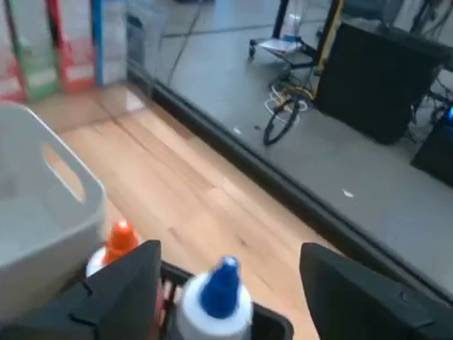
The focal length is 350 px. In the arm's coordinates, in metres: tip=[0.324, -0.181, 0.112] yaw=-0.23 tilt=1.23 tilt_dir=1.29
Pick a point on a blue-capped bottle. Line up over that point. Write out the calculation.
Blue-capped bottle: pixel (212, 297)
Where the gripper would land: (229, 282)
Error right in the image ≈ -0.005 m
Error up in the image ≈ -0.001 m
Image right, in the arm's axes = (cos(yaw), sin(yaw)) = (cos(-0.23), sin(-0.23)) = (0.974, -0.228)
Image up, in the arm's axes = (-sin(yaw), cos(yaw)) = (0.228, 0.974)
Move = error right × image right + error up × image up = -0.005 × (0.974, -0.228) + (-0.001) × (0.228, 0.974) = (-0.005, 0.000) m
Goal = tip + move = (0.324, -0.181) + (-0.005, 0.000) = (0.319, -0.181) m
Length of the move = √((-0.005)² + 0.000²) = 0.005 m
Lined up already (within 0.02 m)? 0.005 < 0.02, so yes
